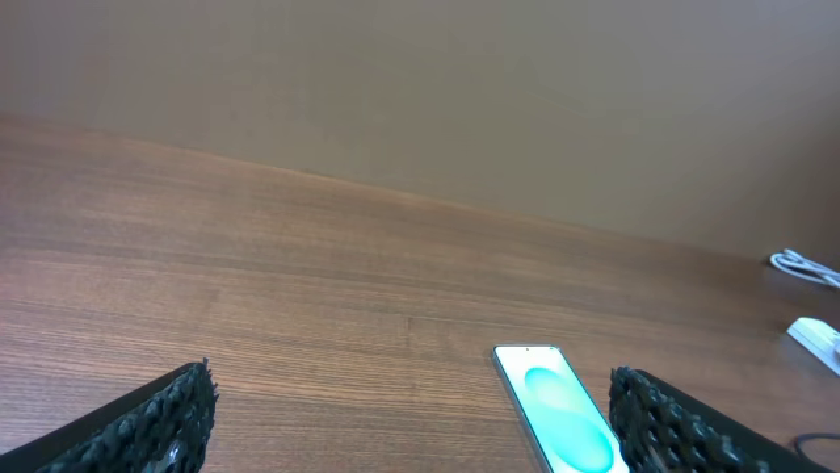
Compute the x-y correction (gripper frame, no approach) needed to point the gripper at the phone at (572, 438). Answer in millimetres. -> Right 114 millimetres / down 199 millimetres
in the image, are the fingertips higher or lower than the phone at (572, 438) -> Higher
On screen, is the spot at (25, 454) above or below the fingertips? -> Below
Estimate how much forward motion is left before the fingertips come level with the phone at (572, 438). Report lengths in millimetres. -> 146 millimetres
